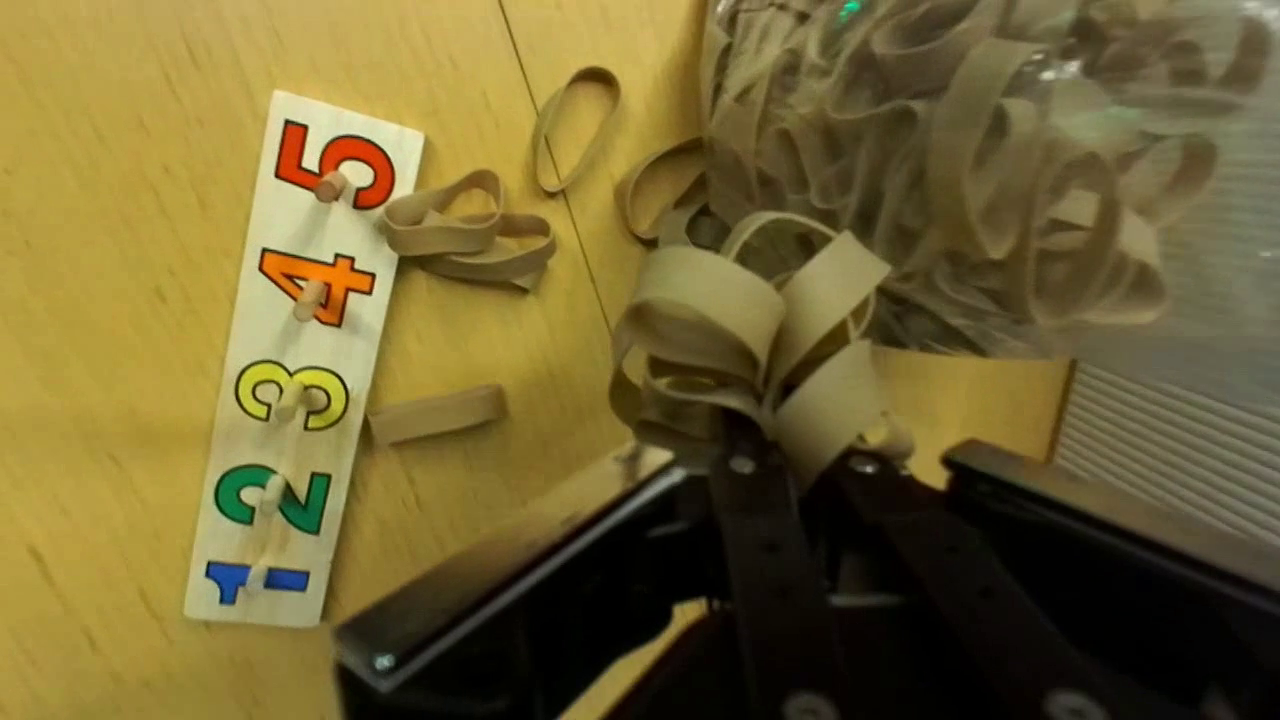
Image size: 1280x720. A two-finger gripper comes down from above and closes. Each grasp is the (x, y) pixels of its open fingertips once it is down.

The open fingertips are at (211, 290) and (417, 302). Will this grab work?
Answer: Yes

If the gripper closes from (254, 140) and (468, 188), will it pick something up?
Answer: No

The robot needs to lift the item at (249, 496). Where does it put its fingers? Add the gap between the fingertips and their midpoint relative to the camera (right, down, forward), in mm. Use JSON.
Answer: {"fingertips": [[192, 365], [395, 401]], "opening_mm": 75, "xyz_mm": [-135, 9, 291]}

